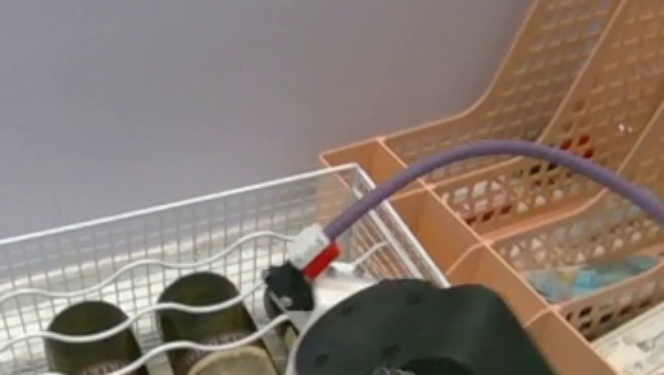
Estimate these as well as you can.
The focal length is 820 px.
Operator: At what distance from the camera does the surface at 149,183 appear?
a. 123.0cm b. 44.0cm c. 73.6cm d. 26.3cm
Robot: c
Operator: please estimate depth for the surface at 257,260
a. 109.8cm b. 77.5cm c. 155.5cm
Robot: b
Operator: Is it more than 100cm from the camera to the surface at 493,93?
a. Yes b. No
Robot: b
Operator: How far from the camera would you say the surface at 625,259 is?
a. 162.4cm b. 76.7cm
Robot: b
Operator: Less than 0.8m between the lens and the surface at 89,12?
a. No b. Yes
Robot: b
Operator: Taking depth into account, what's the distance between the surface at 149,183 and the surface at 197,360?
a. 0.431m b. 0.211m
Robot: b
